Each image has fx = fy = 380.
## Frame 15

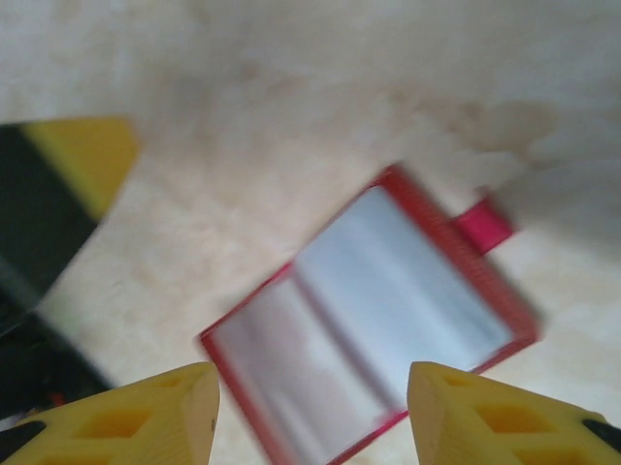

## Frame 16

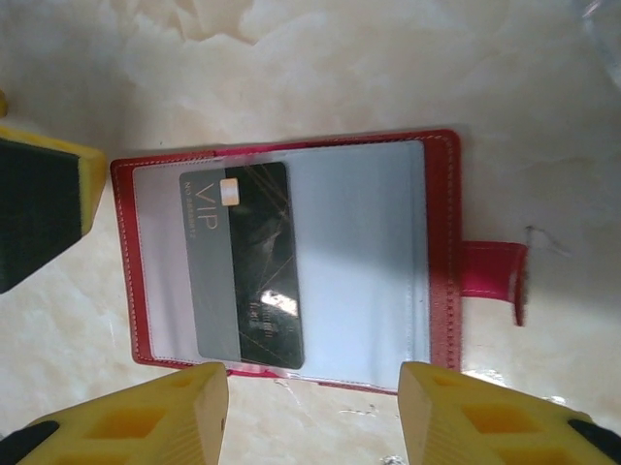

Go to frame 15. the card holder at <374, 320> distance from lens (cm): 20.5
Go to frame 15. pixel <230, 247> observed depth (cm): 24.8
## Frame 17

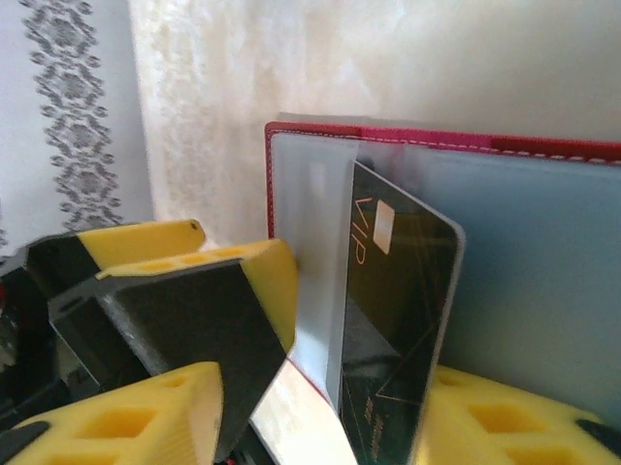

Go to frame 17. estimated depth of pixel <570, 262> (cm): 6.9
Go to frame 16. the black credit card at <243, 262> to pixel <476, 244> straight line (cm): 9.8
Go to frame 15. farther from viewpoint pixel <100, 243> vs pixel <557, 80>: pixel <100, 243>
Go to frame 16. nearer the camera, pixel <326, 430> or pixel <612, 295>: pixel <612, 295>
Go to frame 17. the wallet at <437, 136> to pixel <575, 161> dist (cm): 3.1
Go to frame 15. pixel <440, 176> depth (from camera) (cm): 18.6
